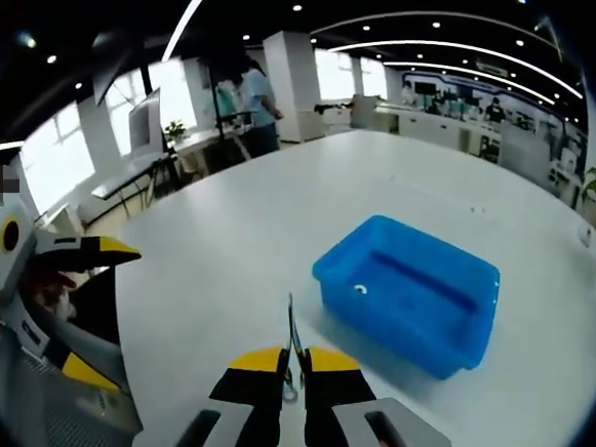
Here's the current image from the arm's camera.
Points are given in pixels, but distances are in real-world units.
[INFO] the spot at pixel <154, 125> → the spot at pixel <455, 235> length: 856 millimetres.
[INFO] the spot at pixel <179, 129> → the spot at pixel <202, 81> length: 1180 millimetres.
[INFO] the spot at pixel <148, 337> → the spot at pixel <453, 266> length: 364 millimetres.
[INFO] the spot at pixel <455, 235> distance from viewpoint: 279 millimetres.
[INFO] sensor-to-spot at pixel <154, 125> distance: 560 millimetres.
